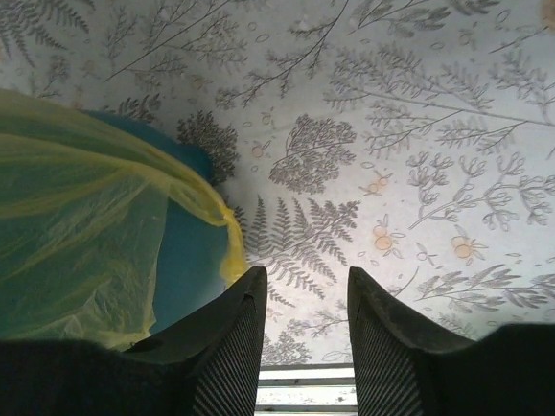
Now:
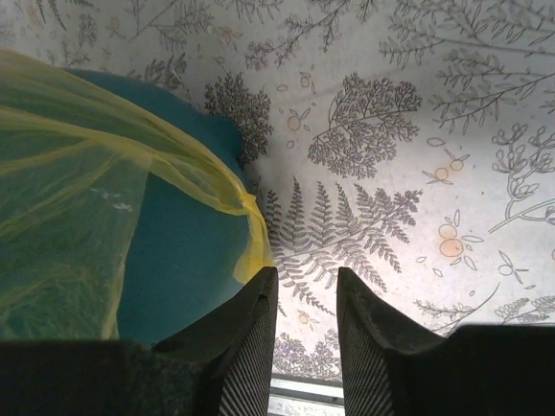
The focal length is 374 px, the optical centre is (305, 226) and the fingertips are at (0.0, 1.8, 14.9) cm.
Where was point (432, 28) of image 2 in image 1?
[361, 85]
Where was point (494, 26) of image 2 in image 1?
[402, 86]
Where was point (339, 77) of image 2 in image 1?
[294, 117]
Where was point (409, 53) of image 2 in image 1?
[346, 101]
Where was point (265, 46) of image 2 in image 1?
[233, 91]
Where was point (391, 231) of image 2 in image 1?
[338, 233]
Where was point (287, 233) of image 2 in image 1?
[253, 241]
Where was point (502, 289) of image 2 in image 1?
[421, 271]
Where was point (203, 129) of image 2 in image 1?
[186, 158]
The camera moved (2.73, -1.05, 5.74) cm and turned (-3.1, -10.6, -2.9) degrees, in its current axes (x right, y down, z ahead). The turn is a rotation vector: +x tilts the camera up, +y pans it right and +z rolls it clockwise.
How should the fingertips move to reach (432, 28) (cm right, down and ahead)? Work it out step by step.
In image 1: (361, 85)
Lens distortion: small
With the camera's turn undone = (361, 85) rotated by (3.1, 10.6, 2.9) degrees = (445, 59)
Shift in y = 59 - 28 = 31 px
Pixels from centre = 59 - 226 = -167 px
Depth = (focal length × move down - pixels from centre × move ahead) / shift = (374 × (-1.05) - (-167) × 5.74) / 31 = (-392.7 - (-958.58)) / 31 = 565.88 / 31 = 18.3 cm
Right of the camera ≈ 6.3 cm
Down from the camera ≈ -9.9 cm
From the fingertips = (right, down, depth) - fingertips = (6.3, -9.9, 18.3) - (0.0, 1.8, 14.9) = (6.3, -11.7, 3.4) cm
Is that point where the fingertips would close? no
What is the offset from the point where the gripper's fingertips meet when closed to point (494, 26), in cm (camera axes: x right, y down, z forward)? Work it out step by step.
In image 1: (402, 86)
Lens distortion: small
With the camera's turn undone = (402, 86) rotated by (3.1, 10.6, 2.9) degrees = (492, 59)
Shift in y = 59 - 26 = 33 px
Pixels from centre = 59 - 226 = -167 px
Depth = (focal length × move down - pixels from centre × move ahead) / shift = (374 × (-1.05) - (-167) × 5.74) / 33 = (-392.7 - (-958.58)) / 33 = 565.88 / 33 = 17.1 cm
Right of the camera ≈ 8.7 cm
Down from the camera ≈ -9.3 cm
From the fingertips = (right, down, depth) - fingertips = (8.7, -9.3, 17.1) - (0.0, 1.8, 14.9) = (8.7, -11.1, 2.2) cm
Is that point where the fingertips would close? no
